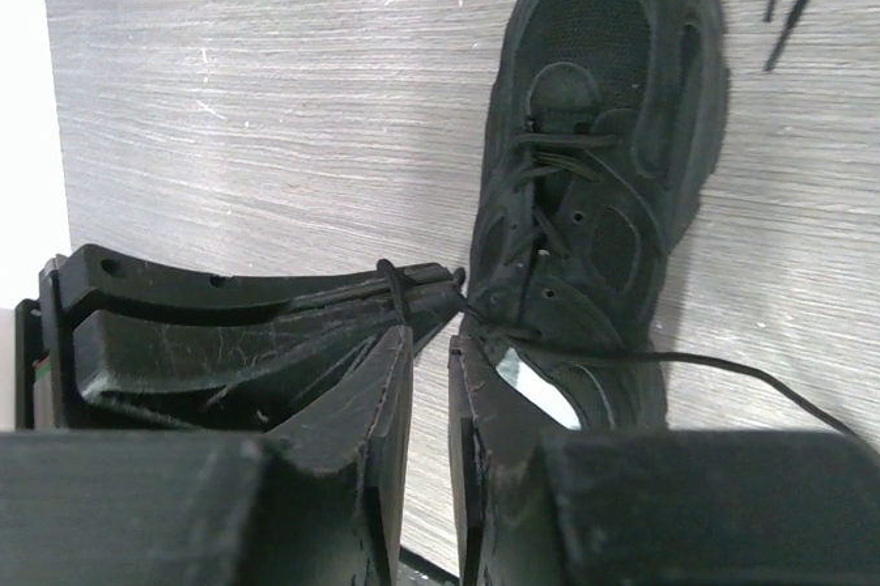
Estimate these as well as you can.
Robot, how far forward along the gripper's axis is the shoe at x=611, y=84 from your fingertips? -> Approx. 10.5 cm.
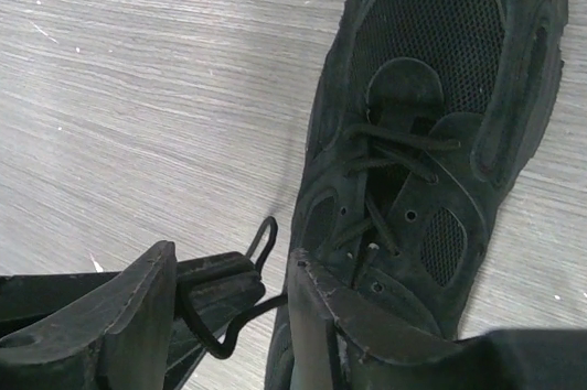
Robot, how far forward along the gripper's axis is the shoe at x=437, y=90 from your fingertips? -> Approx. 6.2 cm.
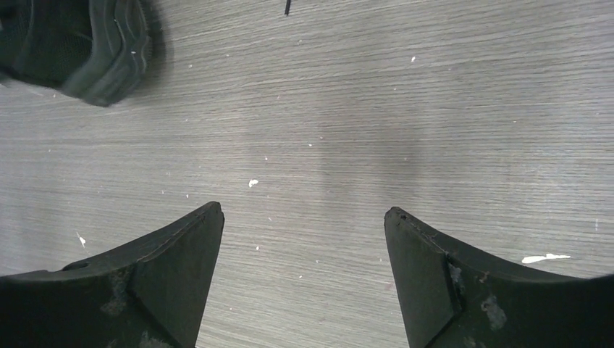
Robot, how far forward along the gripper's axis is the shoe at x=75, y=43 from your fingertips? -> Approx. 18.6 cm.
